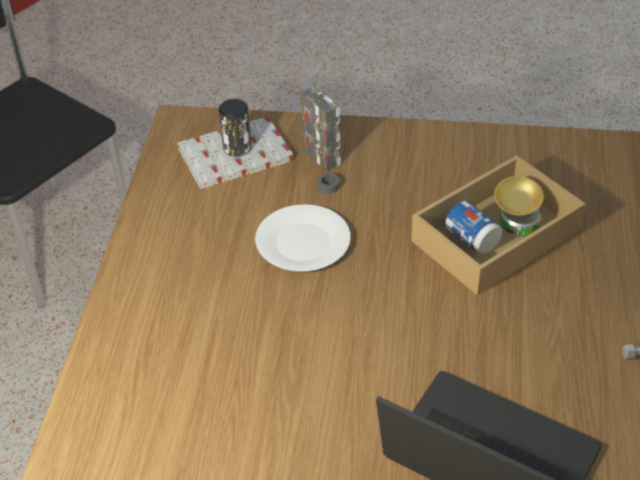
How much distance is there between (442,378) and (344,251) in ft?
1.226

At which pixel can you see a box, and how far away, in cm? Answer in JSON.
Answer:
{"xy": [320, 128], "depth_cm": 237.7}

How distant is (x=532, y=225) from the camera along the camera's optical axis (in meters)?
2.254

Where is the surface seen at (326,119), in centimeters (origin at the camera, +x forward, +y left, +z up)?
(233.9, -1.4, 26.1)

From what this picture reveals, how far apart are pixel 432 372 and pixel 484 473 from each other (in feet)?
1.095

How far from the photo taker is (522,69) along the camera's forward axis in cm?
411.1

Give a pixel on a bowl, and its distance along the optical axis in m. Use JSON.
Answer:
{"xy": [518, 195], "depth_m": 2.297}

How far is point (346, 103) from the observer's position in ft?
13.079

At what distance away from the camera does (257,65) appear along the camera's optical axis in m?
4.170

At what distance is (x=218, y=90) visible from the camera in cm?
406.1

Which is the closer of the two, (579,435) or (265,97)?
(579,435)

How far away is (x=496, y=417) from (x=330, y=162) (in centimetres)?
75.8

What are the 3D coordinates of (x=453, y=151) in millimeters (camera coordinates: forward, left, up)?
(2482, -307, 203)

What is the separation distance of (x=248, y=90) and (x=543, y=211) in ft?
6.398

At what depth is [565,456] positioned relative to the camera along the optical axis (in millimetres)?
1874

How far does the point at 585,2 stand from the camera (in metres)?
4.431

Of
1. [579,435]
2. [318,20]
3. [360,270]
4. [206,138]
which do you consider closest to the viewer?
[579,435]

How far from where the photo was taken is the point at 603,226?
2295 mm

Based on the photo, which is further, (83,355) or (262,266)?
(262,266)
